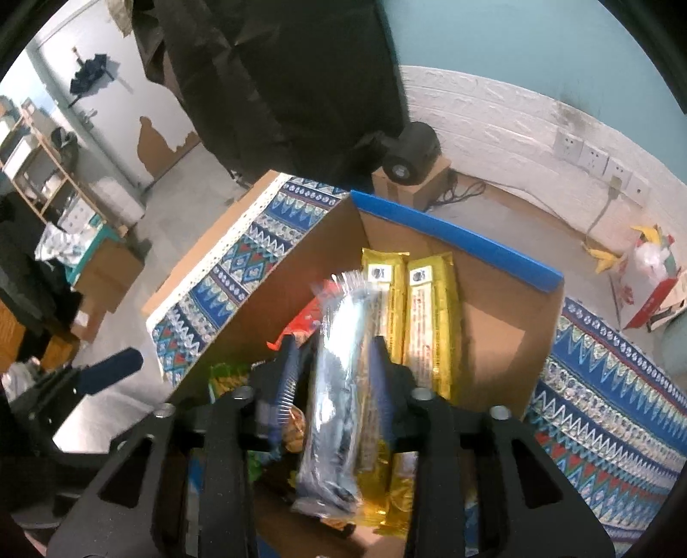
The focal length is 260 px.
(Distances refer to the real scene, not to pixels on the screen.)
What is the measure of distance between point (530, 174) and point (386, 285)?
0.767 meters

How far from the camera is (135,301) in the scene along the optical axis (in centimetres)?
107.0

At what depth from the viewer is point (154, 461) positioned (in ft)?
0.143

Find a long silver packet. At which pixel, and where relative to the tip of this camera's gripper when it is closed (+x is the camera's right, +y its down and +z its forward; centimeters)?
[344,386], offset (0.3, 0.6, -3.2)

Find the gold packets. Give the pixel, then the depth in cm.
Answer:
[432,318], 17.1 cm

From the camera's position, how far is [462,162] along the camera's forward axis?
0.775 meters

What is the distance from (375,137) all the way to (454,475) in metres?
0.829

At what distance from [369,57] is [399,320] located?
722 millimetres

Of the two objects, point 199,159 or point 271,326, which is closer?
point 271,326

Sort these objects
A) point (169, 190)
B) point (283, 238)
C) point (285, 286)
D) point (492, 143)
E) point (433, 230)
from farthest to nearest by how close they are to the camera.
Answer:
1. point (169, 190)
2. point (492, 143)
3. point (283, 238)
4. point (285, 286)
5. point (433, 230)

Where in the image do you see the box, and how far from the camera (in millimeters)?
(494, 326), 246 millimeters

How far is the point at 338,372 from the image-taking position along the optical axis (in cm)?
9.9

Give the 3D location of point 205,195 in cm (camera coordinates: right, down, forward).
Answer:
(-73.4, -47.6, 135.2)

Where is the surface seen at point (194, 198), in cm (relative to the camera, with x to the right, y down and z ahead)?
(-82.4, -47.9, 138.5)

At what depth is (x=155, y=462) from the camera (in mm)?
43

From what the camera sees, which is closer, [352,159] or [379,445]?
[379,445]

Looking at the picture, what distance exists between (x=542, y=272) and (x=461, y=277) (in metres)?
0.095

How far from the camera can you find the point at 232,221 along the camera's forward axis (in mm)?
471

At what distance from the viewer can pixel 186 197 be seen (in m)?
1.425

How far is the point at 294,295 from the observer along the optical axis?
10.59 inches
